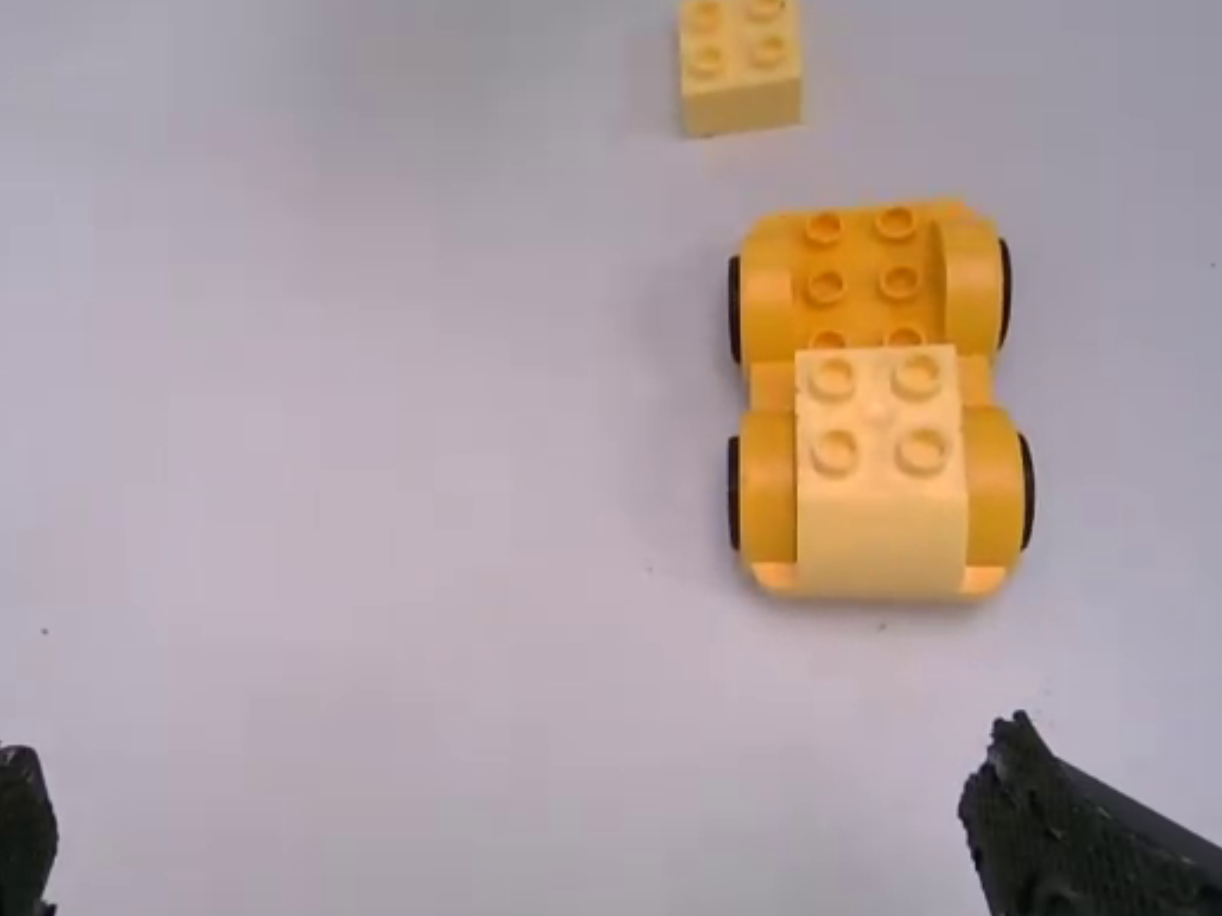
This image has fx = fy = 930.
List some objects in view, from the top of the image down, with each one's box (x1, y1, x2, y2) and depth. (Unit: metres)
- yellow toy block: [731, 199, 1011, 373], 0.210 m
- orange toy car base: [728, 199, 1035, 600], 0.183 m
- yellow toy block: [795, 346, 968, 598], 0.184 m

